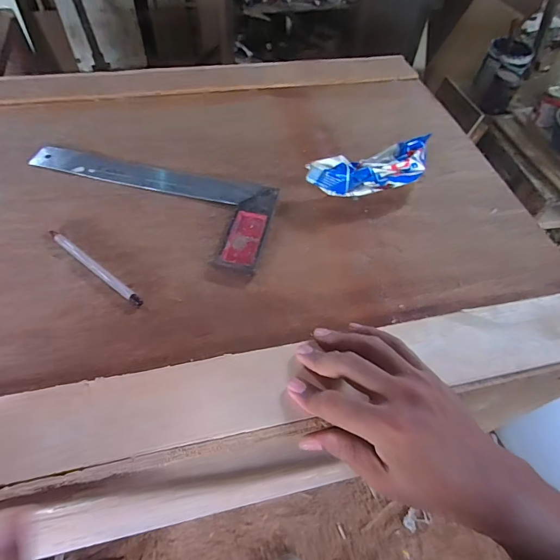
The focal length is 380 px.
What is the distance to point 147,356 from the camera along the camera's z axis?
32.6 cm

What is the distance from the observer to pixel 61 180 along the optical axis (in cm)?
44.0

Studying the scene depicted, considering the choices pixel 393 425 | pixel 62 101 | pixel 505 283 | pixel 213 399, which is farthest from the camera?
pixel 62 101

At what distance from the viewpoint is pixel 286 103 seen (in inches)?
22.51

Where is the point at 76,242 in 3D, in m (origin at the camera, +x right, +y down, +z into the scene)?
(-0.210, -0.039, 0.392)

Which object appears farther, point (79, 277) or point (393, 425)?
point (79, 277)

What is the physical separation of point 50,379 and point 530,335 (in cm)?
43.1

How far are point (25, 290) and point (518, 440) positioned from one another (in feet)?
6.62

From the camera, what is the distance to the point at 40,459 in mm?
266

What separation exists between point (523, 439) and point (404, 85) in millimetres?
1722

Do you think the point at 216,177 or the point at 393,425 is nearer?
the point at 393,425

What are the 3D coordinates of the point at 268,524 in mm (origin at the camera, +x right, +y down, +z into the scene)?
(-40, 868, 1345)

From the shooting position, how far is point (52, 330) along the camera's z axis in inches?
13.22

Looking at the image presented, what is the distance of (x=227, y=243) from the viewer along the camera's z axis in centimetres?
39.3

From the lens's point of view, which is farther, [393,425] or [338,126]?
[338,126]

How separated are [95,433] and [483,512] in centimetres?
28.2

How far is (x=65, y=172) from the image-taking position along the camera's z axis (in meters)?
0.45

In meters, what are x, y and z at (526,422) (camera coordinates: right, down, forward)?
(1.066, 0.619, 1.640)

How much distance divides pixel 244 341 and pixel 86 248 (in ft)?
0.64

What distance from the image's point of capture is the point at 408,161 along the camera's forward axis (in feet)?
1.45

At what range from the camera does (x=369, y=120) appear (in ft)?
1.81

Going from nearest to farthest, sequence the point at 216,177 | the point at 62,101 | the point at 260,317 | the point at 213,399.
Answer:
the point at 213,399 → the point at 260,317 → the point at 216,177 → the point at 62,101

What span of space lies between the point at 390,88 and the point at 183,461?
1.999 feet
